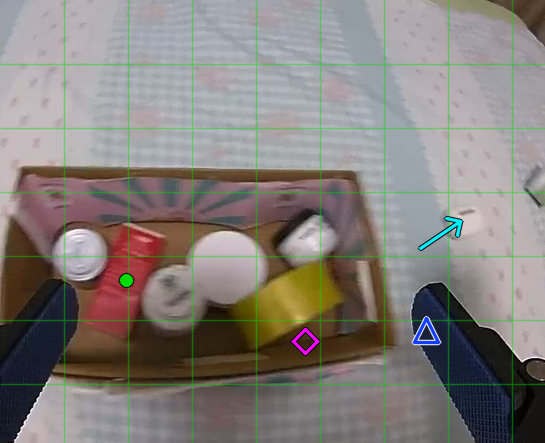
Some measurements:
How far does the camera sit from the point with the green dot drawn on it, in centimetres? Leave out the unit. 32.8
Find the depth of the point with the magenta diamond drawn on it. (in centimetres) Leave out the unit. 34.8
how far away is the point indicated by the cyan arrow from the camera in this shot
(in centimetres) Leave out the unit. 45.2
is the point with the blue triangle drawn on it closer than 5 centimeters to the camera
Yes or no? no
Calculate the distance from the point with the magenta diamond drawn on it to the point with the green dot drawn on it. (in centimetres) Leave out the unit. 16.7
